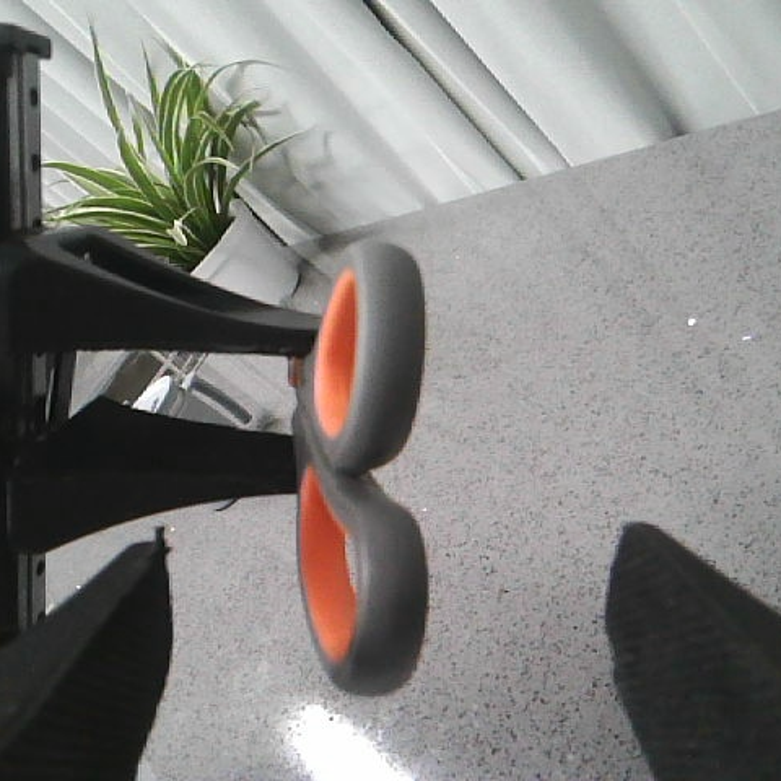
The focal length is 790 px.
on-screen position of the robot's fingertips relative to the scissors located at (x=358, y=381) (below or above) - below
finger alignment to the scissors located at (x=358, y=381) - left 0.006 metres, up 0.025 metres
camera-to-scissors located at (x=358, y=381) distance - 0.128 metres
